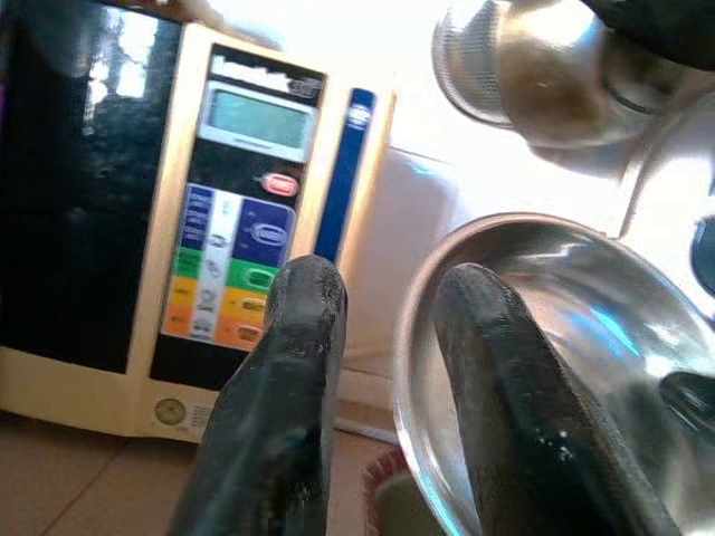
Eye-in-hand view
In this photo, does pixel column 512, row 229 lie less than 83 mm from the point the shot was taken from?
No
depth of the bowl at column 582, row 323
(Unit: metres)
About 0.198 m
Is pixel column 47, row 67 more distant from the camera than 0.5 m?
No
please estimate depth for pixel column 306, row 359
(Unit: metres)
About 0.065 m
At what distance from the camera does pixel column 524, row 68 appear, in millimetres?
About 389 mm
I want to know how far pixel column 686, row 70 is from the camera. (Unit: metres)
About 0.365 m
